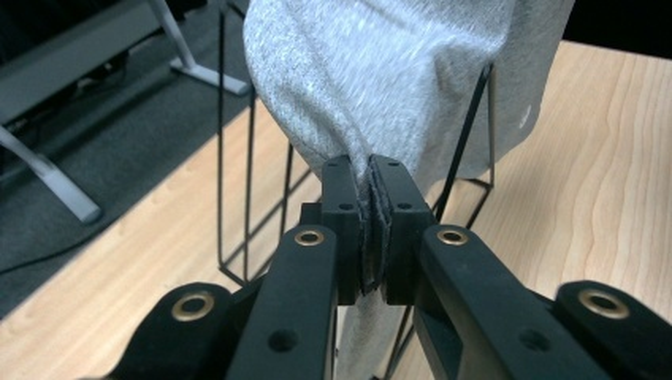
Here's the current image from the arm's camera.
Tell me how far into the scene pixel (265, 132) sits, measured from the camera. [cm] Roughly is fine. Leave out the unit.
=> 39
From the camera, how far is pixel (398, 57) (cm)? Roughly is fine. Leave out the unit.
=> 15
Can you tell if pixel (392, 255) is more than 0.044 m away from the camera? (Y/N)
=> Y
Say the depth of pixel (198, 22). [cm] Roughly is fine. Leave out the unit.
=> 202
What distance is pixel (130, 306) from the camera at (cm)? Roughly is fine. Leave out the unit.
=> 28
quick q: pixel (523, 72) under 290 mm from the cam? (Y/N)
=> Y
